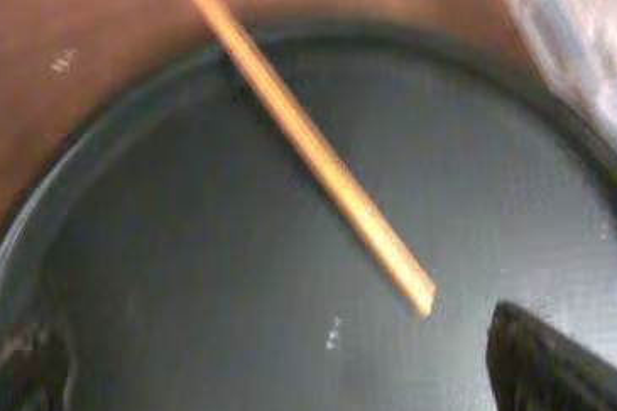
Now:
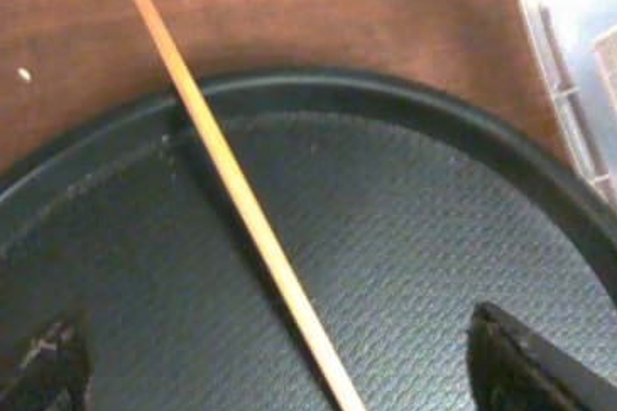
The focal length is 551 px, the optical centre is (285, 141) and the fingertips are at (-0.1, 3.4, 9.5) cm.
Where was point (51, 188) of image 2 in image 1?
[101, 149]
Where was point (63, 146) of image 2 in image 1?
[99, 116]
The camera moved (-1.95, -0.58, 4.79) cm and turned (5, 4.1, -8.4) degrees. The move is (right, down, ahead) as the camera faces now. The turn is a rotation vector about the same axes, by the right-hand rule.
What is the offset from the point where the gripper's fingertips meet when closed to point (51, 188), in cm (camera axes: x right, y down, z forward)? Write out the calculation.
In image 1: (101, 149)
Lens distortion: small
With the camera's turn undone = (101, 149) rotated by (-5, -4.1, 8.4) degrees = (53, 167)
Disparity in y = 167 - 188 = -21 px
Pixels from centre = 167 - 141 = 26 px
Depth = (focal length * move down - pixels from centre * move ahead) / disparity = (551 * (-0.58) - 26 * 4.79) / (-21) = (-319.58 - 124.54) / (-21) = -444.12 / (-21) = 21.1 cm
Right of the camera = (x - centre x) * depth / focal length = (51 - 285) * 21.1 / 551 = -9.0 cm
Down from the camera = (y - centre y) * depth / focal length = (188 - 141) * 21.1 / 551 = 1.8 cm
Offset = (right, down, depth) - fingertips = (-9.0, 1.8, 21.1) - (-0.1, 3.4, 9.5) = (-8.9, -1.6, 11.6) cm
Between the fingers? no
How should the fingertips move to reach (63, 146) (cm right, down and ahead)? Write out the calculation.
In image 1: (99, 116)
Lens distortion: small
With the camera's turn undone = (99, 116) rotated by (-5, -4.1, 8.4) degrees = (57, 133)
Disparity in y = 133 - 146 = -13 px
Pixels from centre = 133 - 141 = -8 px
Depth = (focal length * move down - pixels from centre * move ahead) / disparity = (551 * (-0.58) - (-8) * 4.79) / (-13) = (-319.58 - (-38.32)) / (-13) = -281.26 / (-13) = 21.6 cm
Right of the camera = (x - centre x) * depth / focal length = (63 - 285) * 21.6 / 551 = -8.7 cm
Down from the camera = (y - centre y) * depth / focal length = (146 - 141) * 21.6 / 551 = 0.2 cm
Offset = (right, down, depth) - fingertips = (-8.7, 0.2, 21.6) - (-0.1, 3.4, 9.5) = (-8.6, -3.2, 12.1) cm
Between the fingers? no
